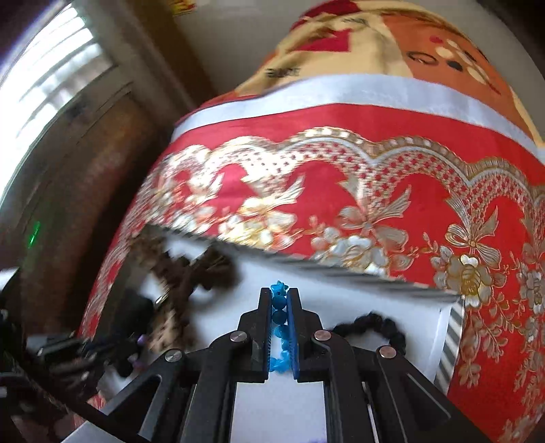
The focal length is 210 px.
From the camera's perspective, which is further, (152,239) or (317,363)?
(152,239)

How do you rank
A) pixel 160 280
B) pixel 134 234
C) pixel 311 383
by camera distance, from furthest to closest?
1. pixel 134 234
2. pixel 160 280
3. pixel 311 383

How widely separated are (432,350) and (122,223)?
49.5cm

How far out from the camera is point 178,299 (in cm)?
17.4

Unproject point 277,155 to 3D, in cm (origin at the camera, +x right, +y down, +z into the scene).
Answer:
(0.4, -9.6, 22.1)

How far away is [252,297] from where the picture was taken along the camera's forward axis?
6.90 inches

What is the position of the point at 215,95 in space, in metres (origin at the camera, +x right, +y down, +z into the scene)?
(-0.200, -0.496, 0.569)

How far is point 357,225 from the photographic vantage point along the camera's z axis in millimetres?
179

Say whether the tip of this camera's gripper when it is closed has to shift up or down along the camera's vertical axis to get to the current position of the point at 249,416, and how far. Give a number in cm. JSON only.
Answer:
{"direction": "down", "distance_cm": 10.1}

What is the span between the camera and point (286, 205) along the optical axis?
212 millimetres

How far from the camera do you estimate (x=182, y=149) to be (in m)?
0.31

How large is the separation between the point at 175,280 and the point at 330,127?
222 mm

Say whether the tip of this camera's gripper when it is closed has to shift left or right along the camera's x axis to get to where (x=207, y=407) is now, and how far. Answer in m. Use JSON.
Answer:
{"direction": "left", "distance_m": 0.019}

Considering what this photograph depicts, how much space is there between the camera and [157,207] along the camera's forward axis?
1.029 feet

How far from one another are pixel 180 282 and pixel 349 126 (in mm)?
228

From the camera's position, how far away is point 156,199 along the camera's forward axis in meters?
0.32

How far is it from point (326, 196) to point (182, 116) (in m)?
0.59

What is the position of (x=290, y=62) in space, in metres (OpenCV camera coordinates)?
(0.025, -0.270, 0.230)

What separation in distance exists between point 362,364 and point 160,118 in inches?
26.73

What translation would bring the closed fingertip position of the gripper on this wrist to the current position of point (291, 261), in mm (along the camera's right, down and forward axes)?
(11, -23, 20)

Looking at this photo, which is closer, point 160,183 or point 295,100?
point 295,100

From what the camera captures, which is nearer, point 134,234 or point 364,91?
point 364,91

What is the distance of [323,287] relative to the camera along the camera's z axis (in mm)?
158

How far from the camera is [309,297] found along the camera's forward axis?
0.16 m

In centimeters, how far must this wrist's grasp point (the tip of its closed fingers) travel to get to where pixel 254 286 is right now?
5.3

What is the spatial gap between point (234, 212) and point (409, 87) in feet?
0.84

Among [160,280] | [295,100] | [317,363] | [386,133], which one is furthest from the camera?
[295,100]
